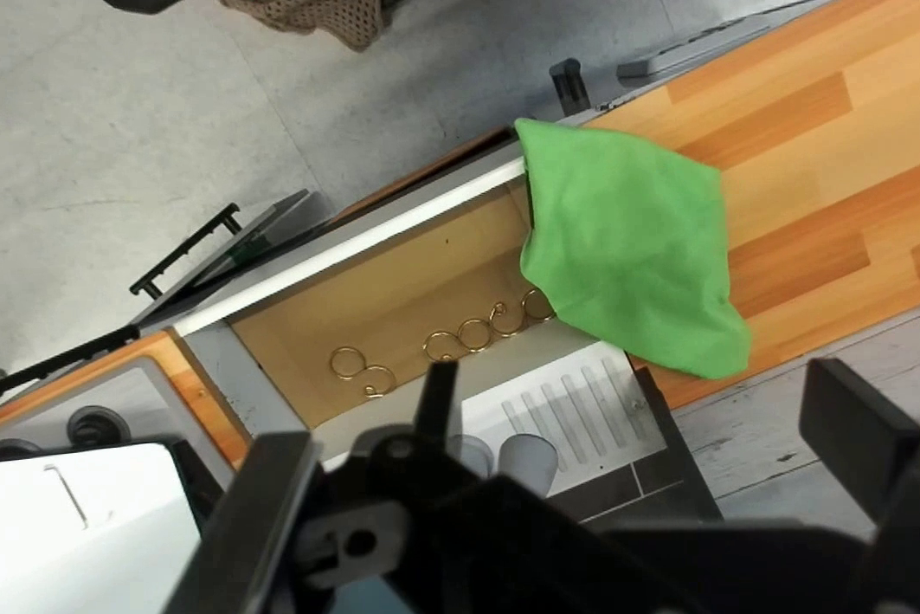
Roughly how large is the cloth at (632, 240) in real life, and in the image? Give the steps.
Actual size ≈ 18.2 cm
Edge pixels: (628, 133), (638, 356)
Apparent size = sqrt((638 - 628)^2 + (356 - 133)^2) = 223 px
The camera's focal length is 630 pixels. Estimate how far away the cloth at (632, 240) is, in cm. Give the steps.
Distance from the camera = focal length * actual size / apparent size = 630 * 18.2 / 223 = 51.4 cm
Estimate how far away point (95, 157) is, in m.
1.047
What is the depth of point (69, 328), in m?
1.146
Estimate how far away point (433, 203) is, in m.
0.517
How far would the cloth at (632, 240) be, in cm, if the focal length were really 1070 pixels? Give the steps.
Distance from the camera = focal length * actual size / apparent size = 1070 * 18.2 / 223 = 87.3 cm
